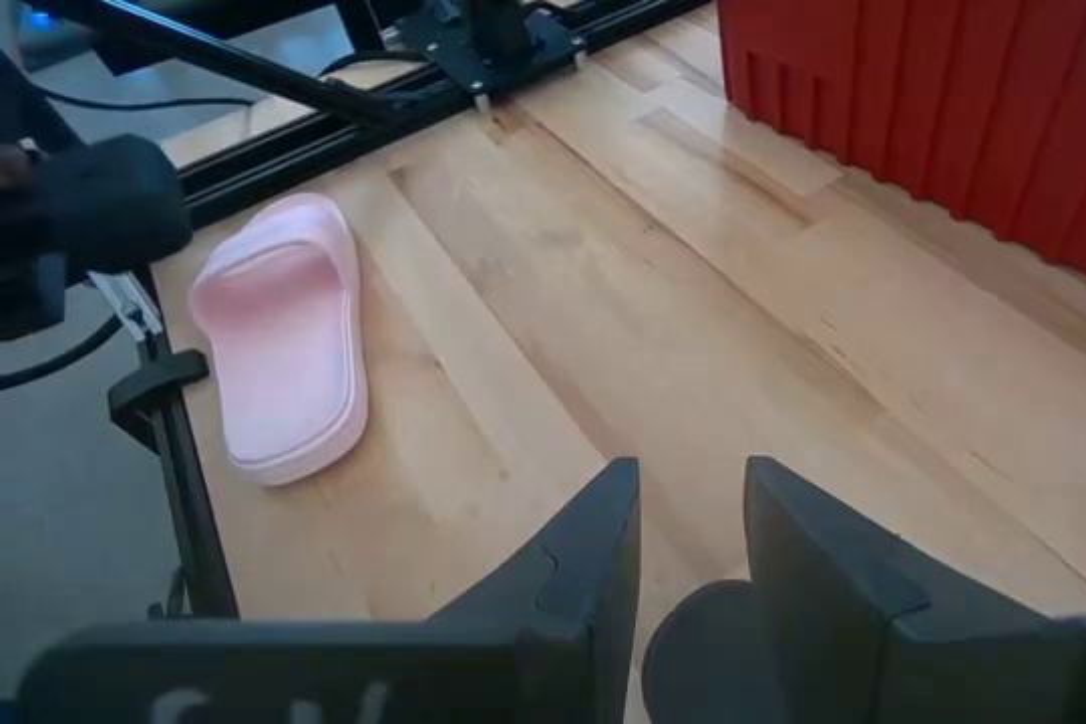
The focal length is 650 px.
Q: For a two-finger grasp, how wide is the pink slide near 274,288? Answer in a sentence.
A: Side to side, the width of the pink slide near 274,288 is about 3.5 inches.
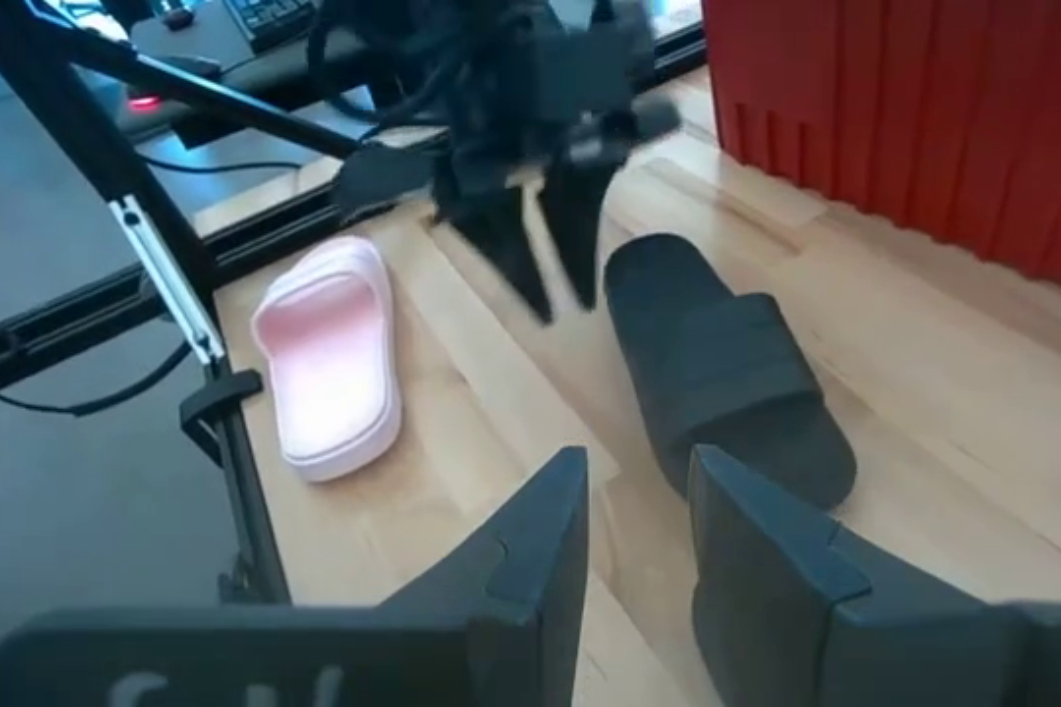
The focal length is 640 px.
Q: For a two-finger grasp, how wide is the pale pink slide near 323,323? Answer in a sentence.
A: Side to side, the width of the pale pink slide near 323,323 is about 3.5 inches.
